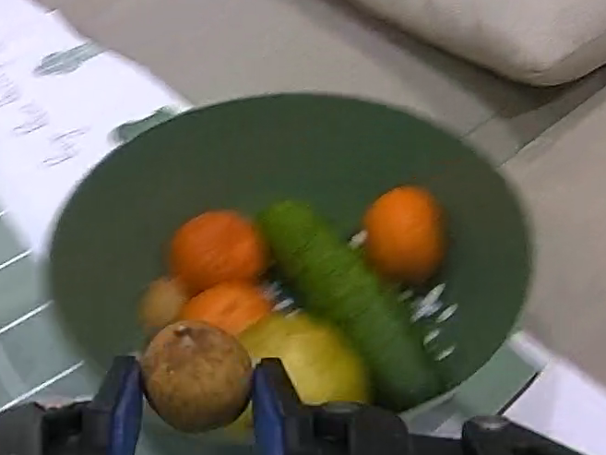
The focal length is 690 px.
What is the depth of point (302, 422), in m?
0.103
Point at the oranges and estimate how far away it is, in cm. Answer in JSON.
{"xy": [219, 249], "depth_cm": 32.1}
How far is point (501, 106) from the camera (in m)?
0.450
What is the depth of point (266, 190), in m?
0.351
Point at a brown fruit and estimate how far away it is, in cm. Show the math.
Position in the image: (196, 374)
Edge pixels: (188, 319), (207, 432)
Apparent size = sqrt((207 - 188)^2 + (432 - 319)^2) = 115 px
Physical size: about 2.4 cm
Distance from the camera = focal length * physical size / apparent size = 690 * 2.4 / 115 = 14.4 cm
